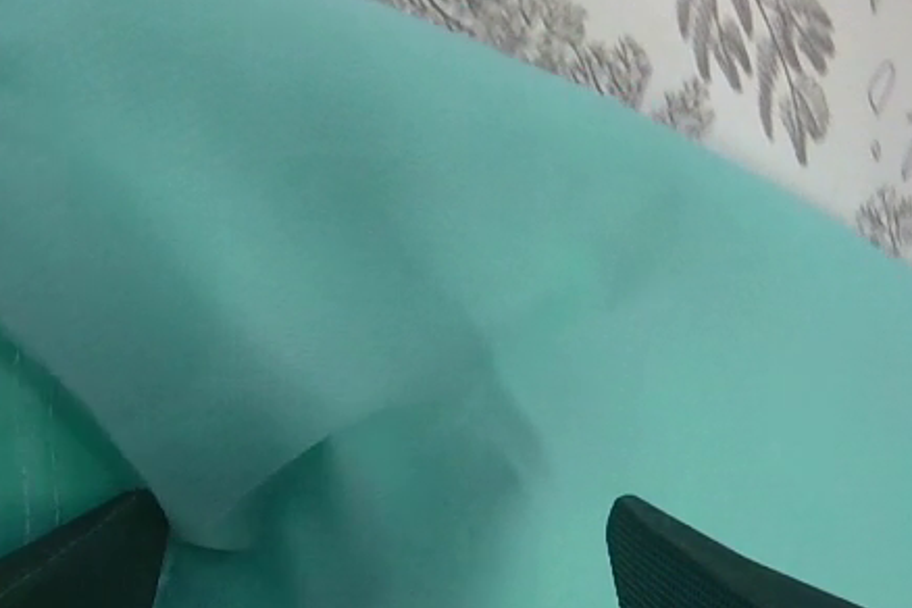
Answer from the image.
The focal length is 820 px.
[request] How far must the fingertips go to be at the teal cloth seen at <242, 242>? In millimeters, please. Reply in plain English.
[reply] Measured at the fingertips, my distance to the teal cloth seen at <242, 242> is 54 millimeters.
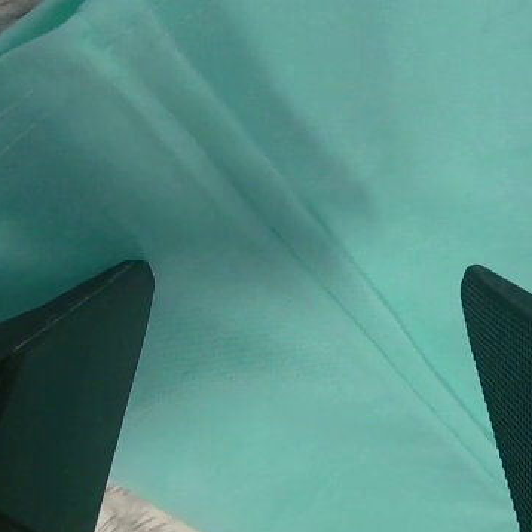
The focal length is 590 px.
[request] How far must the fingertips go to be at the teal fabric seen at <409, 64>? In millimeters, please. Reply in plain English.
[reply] Measured at the fingertips, my distance to the teal fabric seen at <409, 64> is 65 millimeters.
